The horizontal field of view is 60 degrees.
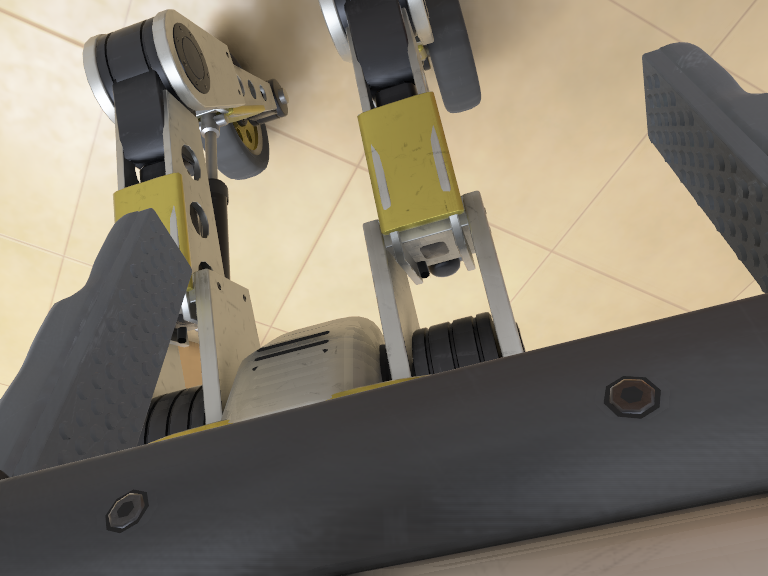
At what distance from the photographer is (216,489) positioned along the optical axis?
0.215 ft

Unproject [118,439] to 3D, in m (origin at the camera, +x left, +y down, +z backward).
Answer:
(0.048, 0.027, -0.119)

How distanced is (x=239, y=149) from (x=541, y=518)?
3.273ft

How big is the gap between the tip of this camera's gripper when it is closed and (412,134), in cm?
41.1

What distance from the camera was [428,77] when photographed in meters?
1.144

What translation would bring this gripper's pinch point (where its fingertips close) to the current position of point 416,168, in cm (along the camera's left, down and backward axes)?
(-2.4, -7.1, -38.8)

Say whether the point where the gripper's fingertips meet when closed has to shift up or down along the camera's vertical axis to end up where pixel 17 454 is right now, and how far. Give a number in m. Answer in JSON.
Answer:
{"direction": "down", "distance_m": 0.051}

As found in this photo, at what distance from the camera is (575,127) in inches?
47.66

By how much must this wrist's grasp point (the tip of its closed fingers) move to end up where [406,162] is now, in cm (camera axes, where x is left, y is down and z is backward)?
(-1.6, -7.6, -39.2)

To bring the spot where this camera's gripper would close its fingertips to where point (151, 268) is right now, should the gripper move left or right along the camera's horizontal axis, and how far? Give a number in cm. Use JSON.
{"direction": "left", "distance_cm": 5.3}

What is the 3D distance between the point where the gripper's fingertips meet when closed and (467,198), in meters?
0.386

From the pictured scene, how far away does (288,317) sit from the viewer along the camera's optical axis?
1.479 meters

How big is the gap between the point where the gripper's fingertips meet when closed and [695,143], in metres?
0.063

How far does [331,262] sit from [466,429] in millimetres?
1332

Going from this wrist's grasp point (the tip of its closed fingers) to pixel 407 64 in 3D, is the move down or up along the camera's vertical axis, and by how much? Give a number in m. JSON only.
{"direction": "up", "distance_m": 0.167}

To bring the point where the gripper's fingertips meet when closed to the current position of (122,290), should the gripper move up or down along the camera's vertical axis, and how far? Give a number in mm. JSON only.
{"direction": "down", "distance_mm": 27}

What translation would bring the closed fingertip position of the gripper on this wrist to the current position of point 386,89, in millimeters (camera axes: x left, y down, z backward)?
(0, -151, -440)

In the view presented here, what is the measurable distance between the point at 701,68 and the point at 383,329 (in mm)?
401

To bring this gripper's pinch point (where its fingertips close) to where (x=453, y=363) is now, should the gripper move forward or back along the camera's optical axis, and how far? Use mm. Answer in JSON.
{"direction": "forward", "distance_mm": 341}

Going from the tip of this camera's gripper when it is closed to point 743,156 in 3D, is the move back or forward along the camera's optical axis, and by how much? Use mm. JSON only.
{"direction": "back", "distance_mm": 51}
